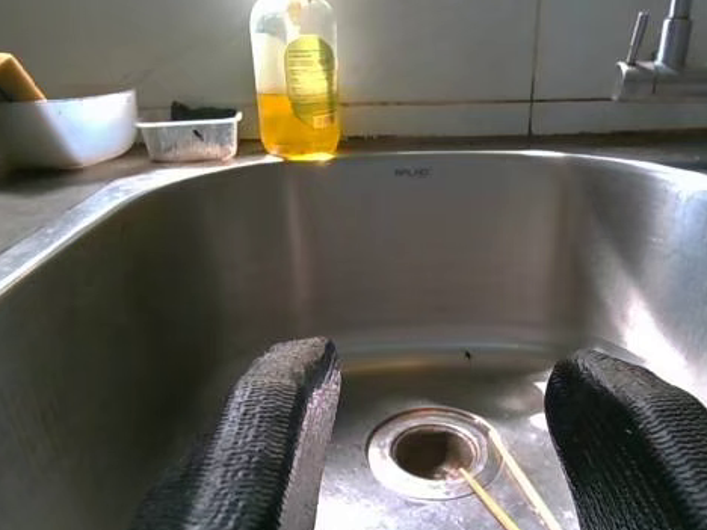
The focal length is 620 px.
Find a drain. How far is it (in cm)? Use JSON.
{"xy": [419, 447], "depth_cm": 49.1}
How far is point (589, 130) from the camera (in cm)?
58.8
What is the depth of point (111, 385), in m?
0.357
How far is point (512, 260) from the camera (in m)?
0.558
